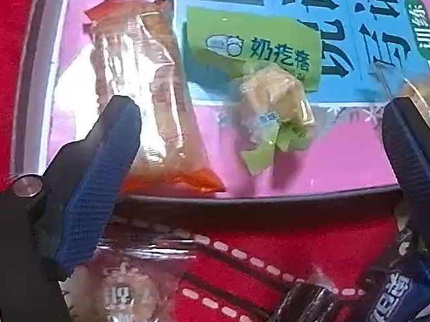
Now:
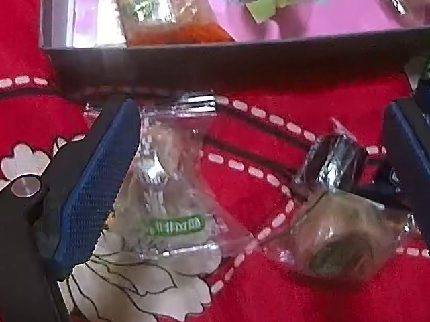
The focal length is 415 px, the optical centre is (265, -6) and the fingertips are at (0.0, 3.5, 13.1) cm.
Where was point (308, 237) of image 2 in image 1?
out of view
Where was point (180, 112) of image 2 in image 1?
[158, 253]
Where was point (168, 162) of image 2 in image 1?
[142, 312]
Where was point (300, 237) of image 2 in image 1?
out of view
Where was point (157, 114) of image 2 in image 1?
[135, 254]
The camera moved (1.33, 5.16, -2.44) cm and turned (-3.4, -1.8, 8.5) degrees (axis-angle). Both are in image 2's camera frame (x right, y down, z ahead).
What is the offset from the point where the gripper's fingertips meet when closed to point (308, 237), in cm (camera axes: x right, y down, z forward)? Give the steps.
Same point in image 1: out of view, so can't triangulate
Depth by eye ≈ 14.1 cm
Right of the camera ≈ 1.7 cm
Down from the camera ≈ 9.5 cm
From the fingertips = (right, down, depth) − fingertips = (1.7, 9.5, 14.1) − (0.0, 3.5, 13.1) = (1.7, 6.0, 1.0) cm
Between the fingers? no
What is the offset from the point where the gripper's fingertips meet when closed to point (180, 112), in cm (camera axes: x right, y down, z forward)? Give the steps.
Same point in image 1: (158, 253)
Lens distortion: too large to triangulate
Depth by eye ≈ 17.0 cm
Right of the camera ≈ -3.7 cm
Down from the camera ≈ 5.1 cm
From the fingertips = (right, down, depth) − fingertips = (-3.7, 5.1, 17.0) − (0.0, 3.5, 13.1) = (-3.7, 1.6, 3.9) cm
Between the fingers? no
